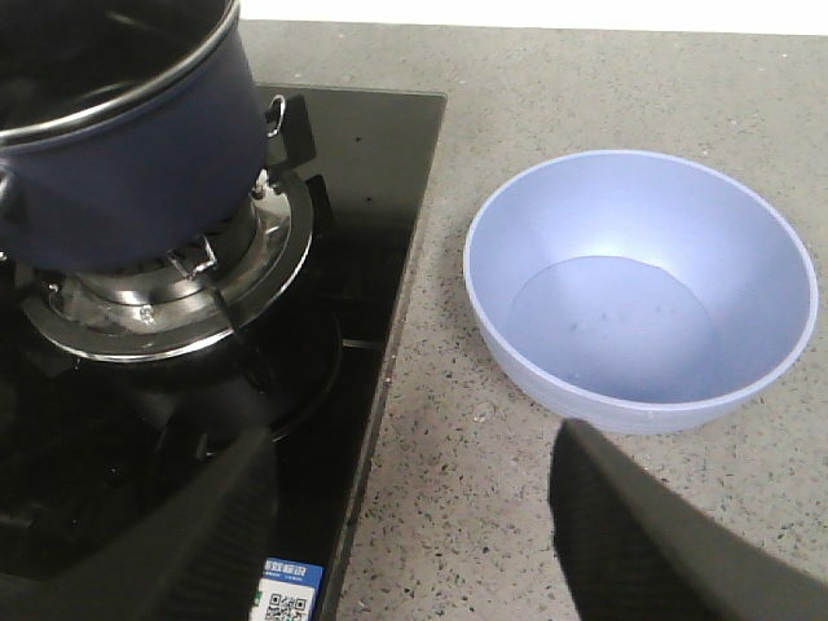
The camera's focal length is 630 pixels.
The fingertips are 180 millimetres off the countertop.
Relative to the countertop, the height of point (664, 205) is 44 millimetres.
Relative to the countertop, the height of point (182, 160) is 113 millimetres.
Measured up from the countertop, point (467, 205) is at 0 millimetres.
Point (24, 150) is 144 millimetres above the countertop.
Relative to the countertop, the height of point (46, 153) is 140 millimetres.
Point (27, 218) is 109 millimetres above the countertop.
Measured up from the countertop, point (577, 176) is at 62 millimetres.
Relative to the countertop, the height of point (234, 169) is 90 millimetres.
